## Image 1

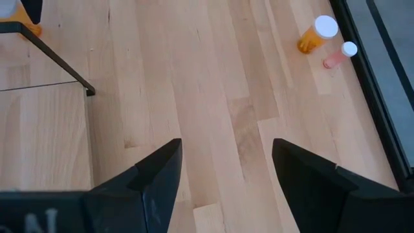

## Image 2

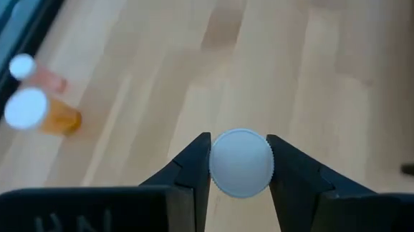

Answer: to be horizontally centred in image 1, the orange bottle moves right.
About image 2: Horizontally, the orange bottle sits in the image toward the left.
